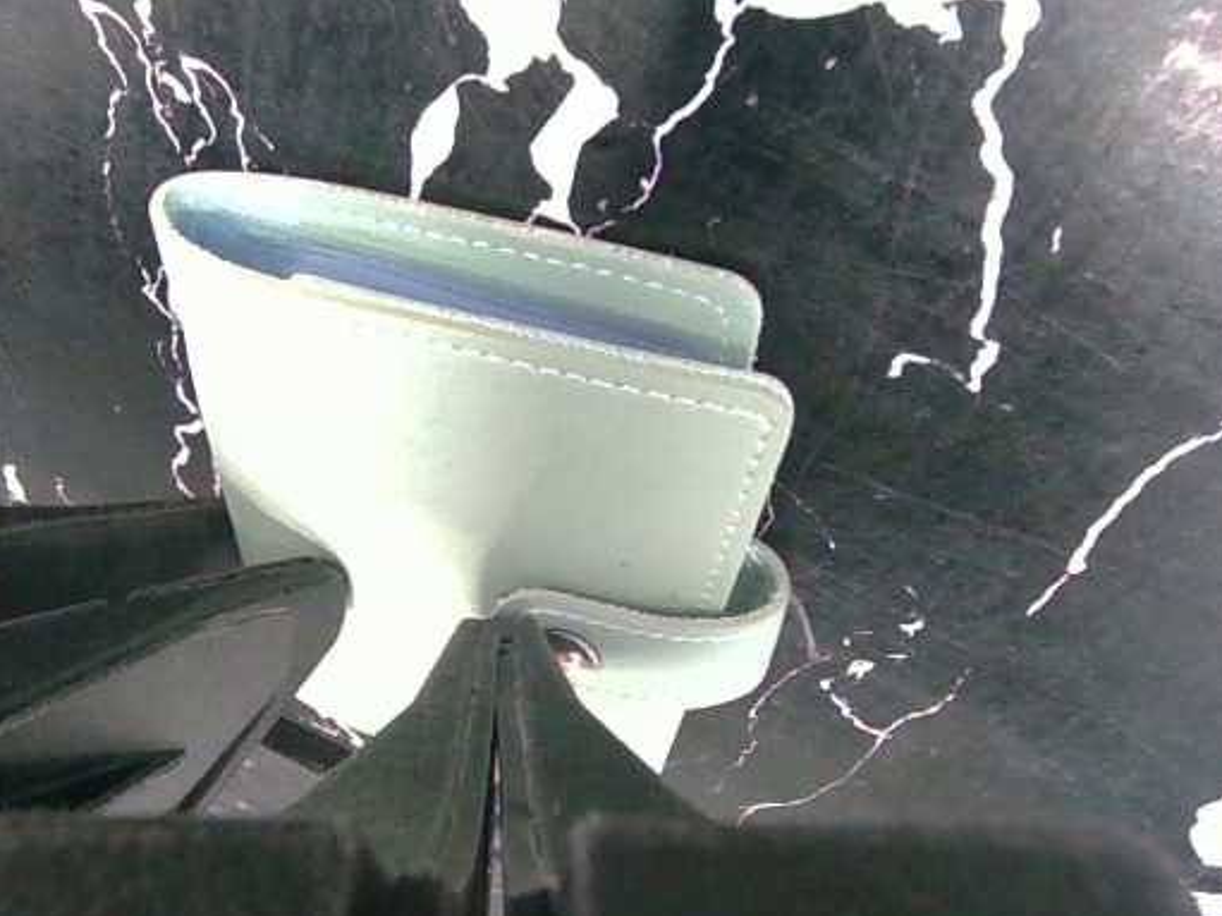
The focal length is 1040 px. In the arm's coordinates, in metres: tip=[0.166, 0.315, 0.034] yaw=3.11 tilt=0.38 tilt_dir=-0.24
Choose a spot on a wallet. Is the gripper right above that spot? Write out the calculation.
Wallet: pixel (498, 419)
Spot straight below the gripper: (543, 539)
Offset right in the image ≈ -0.001 m
Offset up in the image ≈ 0.038 m
Image right, in the arm's axes = (cos(yaw), sin(yaw)) = (cos(3.11), sin(3.11)) = (-1.000, 0.032)
Image up, in the arm's axes = (-sin(yaw), cos(yaw)) = (-0.032, -1.000)
Move = offset right * image right + offset up * image up = -0.001 * (-1.000, 0.032) + 0.038 * (-0.032, -1.000) = (0.000, -0.038) m
New position = tip + move = (0.166, 0.315) + (0.000, -0.038) = (0.166, 0.277) m
Distance to move = sqrt(0.000^2 + (-0.038)^2) = 0.038 m
Lined up (within 0.02 m)? 0.038 >= 0.02, so no
